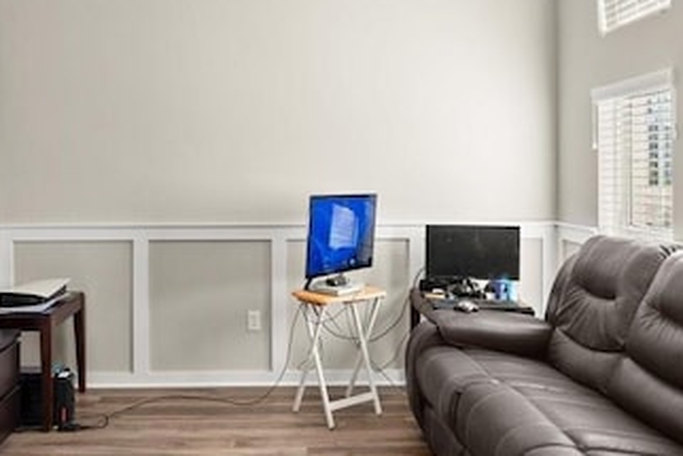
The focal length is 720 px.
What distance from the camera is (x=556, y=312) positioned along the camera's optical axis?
3501 millimetres

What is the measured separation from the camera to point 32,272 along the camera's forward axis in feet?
14.1

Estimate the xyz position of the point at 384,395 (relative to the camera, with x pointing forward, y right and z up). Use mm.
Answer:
(4376, 243, -973)

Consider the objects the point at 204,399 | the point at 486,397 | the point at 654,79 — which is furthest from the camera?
the point at 204,399

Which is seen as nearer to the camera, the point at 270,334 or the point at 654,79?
the point at 654,79

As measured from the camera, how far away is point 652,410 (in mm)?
2560

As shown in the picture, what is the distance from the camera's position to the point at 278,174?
14.5 feet

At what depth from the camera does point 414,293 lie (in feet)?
14.1

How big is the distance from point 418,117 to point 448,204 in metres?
0.57

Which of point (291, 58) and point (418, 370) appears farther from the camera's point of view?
point (291, 58)

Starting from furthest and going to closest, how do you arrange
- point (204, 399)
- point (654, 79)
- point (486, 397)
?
point (204, 399), point (654, 79), point (486, 397)

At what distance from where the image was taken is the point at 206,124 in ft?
14.2

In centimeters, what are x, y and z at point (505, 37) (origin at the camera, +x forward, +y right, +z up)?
(450, 101, 119)

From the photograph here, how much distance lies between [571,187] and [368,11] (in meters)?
1.62

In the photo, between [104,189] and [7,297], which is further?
[104,189]

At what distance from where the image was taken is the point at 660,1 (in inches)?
133

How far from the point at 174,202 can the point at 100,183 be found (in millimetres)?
467

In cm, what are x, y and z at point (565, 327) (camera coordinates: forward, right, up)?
(339, 99, -44)

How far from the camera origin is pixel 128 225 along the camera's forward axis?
14.1 ft

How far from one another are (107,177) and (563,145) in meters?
2.80

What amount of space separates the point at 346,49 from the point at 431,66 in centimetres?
53

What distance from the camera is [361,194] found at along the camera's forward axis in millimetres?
4451

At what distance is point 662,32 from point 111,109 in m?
3.00
